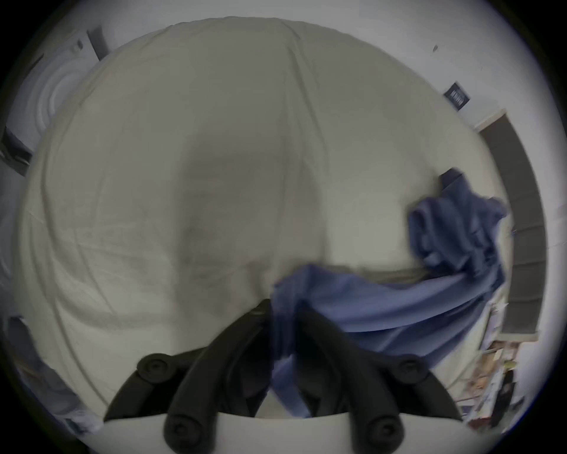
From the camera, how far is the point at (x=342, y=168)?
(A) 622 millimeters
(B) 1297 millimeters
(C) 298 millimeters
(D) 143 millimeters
(D)
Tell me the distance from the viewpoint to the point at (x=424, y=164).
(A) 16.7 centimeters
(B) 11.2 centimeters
(A)
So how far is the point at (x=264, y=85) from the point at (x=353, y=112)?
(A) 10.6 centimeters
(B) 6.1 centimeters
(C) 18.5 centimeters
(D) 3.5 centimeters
(A)
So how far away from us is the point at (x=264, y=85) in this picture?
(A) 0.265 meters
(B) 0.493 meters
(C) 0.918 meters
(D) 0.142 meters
(D)
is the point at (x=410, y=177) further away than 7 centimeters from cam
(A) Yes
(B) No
(A)
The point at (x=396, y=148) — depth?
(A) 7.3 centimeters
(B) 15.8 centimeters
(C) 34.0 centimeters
(B)
